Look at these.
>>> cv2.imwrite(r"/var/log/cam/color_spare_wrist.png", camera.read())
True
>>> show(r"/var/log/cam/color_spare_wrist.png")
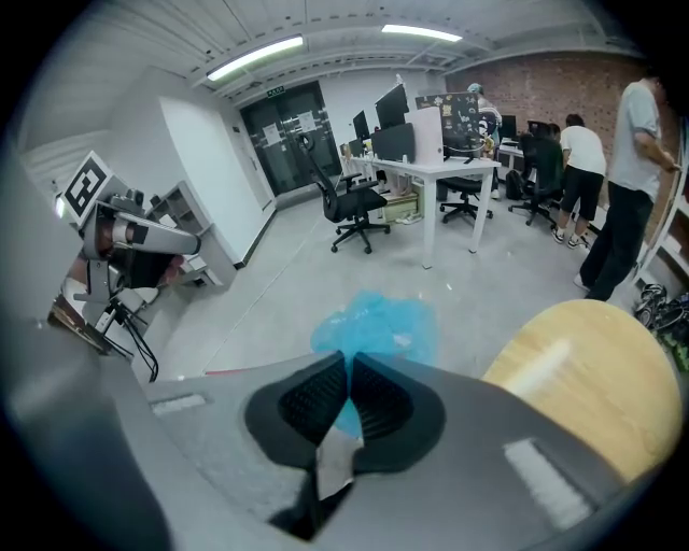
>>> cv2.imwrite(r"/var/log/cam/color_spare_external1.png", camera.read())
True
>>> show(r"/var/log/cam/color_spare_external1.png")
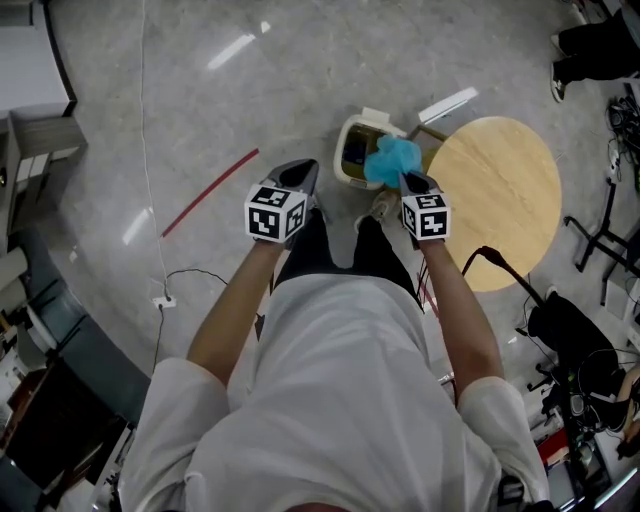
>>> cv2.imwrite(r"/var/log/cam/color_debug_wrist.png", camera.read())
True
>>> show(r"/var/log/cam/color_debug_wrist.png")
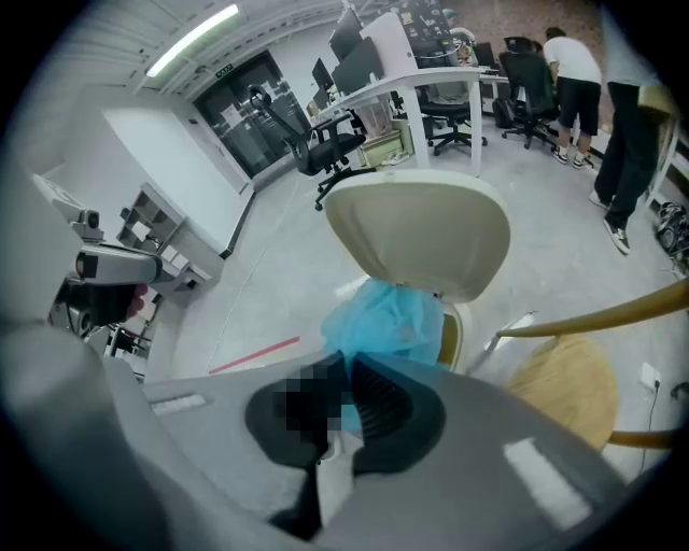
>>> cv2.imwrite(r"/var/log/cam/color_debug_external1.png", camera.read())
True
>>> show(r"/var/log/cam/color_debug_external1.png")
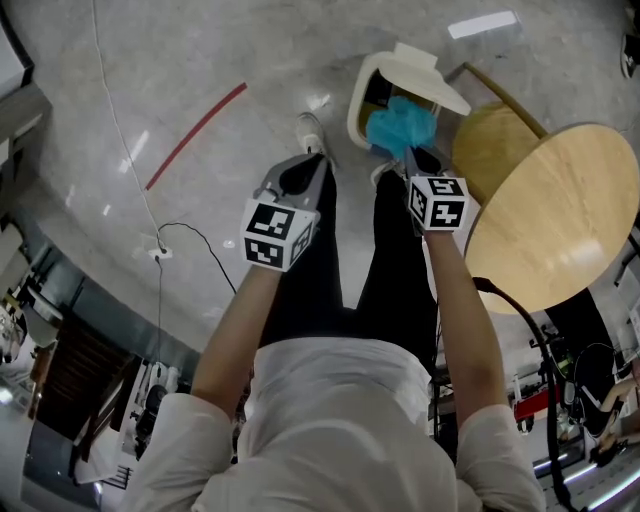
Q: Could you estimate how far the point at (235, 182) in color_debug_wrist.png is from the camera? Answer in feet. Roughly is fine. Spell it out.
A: Eight feet.
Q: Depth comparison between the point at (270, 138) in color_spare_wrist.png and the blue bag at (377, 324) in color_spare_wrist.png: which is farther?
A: The point at (270, 138) in color_spare_wrist.png.
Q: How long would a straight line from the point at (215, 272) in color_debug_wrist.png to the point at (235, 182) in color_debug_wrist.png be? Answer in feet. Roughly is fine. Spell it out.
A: Seven feet.
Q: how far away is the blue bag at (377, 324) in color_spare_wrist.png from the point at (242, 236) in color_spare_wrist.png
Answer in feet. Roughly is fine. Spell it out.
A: Nine feet.
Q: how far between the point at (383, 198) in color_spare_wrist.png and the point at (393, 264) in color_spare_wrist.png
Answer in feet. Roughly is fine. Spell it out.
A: Two feet.
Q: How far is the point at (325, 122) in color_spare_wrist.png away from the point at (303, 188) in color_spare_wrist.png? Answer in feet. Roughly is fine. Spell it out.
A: Six feet.
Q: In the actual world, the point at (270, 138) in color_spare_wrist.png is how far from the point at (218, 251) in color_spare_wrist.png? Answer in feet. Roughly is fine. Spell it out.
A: Ten feet.
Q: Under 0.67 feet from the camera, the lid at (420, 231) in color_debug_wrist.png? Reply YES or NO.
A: YES.
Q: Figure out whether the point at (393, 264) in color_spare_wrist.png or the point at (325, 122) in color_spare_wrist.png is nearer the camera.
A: The point at (393, 264) in color_spare_wrist.png.
